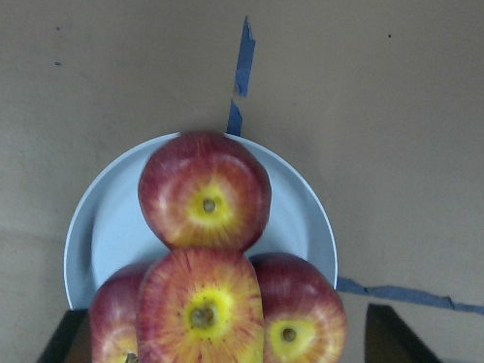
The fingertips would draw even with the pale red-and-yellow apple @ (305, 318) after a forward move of 0.082 m.
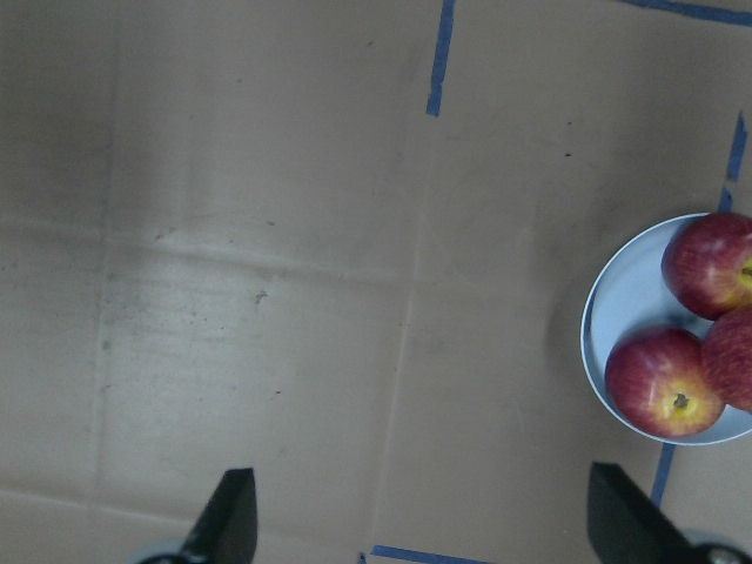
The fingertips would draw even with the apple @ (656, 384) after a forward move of 0.215 m.
